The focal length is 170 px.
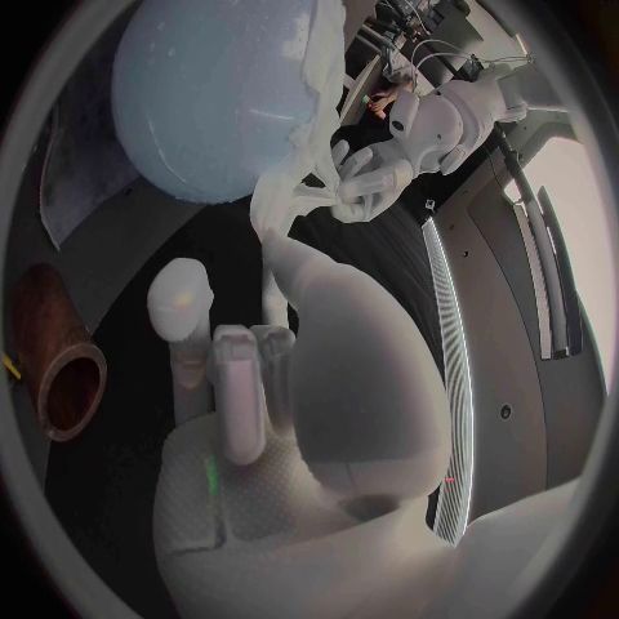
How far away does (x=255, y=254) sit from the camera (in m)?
0.655

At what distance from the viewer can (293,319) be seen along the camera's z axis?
0.652 meters

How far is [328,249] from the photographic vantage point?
3.232ft
